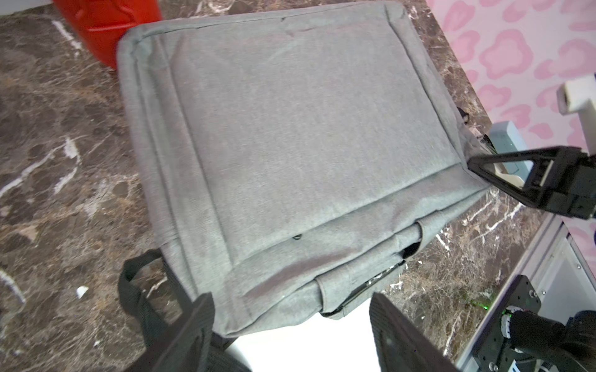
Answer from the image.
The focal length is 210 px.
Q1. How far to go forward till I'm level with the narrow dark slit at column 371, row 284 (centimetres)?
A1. about 11.1 cm

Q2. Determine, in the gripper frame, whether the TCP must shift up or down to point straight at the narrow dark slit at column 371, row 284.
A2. down

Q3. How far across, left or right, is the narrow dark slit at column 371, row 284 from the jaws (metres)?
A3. 0.097 m to the right

